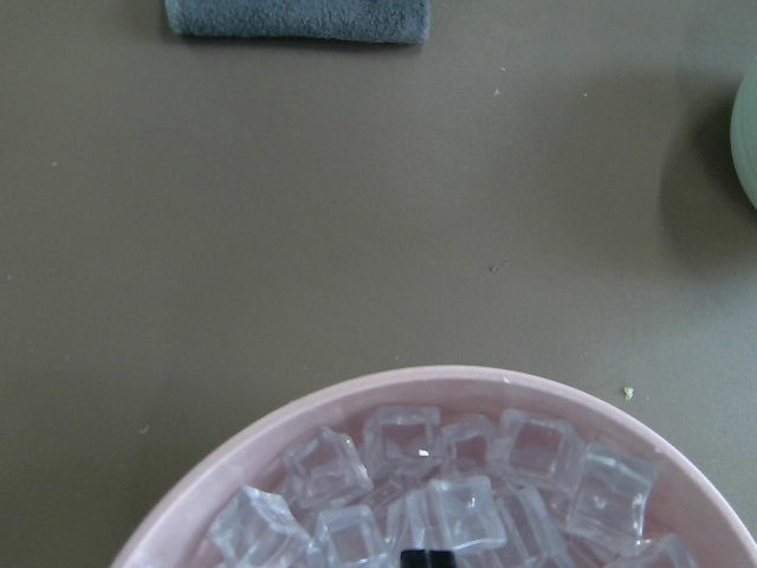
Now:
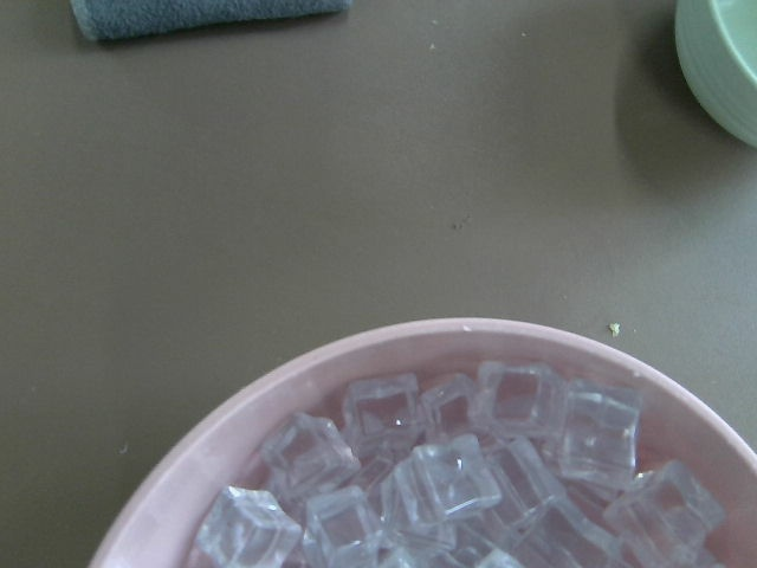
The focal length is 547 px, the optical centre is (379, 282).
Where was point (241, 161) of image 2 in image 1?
[298, 172]
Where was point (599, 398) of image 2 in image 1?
[613, 463]
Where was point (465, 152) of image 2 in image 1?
[512, 198]
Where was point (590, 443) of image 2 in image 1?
[601, 506]
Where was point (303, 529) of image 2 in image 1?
[310, 538]
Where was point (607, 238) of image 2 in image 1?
[634, 303]
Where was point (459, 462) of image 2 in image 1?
[473, 501]
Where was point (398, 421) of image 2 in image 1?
[420, 453]
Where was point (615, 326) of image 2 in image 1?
[629, 389]
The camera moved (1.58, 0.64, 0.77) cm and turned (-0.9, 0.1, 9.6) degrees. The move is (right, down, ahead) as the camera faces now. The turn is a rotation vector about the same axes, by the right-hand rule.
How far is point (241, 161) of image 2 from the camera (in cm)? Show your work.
Match in image 1: (298, 172)
Lens distortion: small
Without the rotation = (298, 172) rotated by (0.9, -0.1, -9.6) degrees = (279, 178)
Disparity in x = 279 − 241 = 38 px
Pixels from centre = 279 − 379 = -100 px
Depth = (focal length × move right − pixels from centre × move ahead) ÷ disparity = (547 × 1.58 − (-100) × 0.77) ÷ 38 = (864.26 − (-77)) ÷ 38 = 941.26 ÷ 38 = 24.8 cm
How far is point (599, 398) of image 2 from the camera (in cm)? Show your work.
Match in image 1: (613, 463)
Lens distortion: small
Without the rotation = (613, 463) rotated by (0.9, -0.1, -9.6) degrees = (637, 412)
Disparity in x = 637 − 599 = 38 px
Pixels from centre = 637 − 379 = 258 px
Depth = (focal length × move right − pixels from centre × move ahead) ÷ disparity = (547 × 1.58 − 258 × 0.77) ÷ 38 = (864.26 − 198.66) ÷ 38 = 665.6 ÷ 38 = 17.5 cm
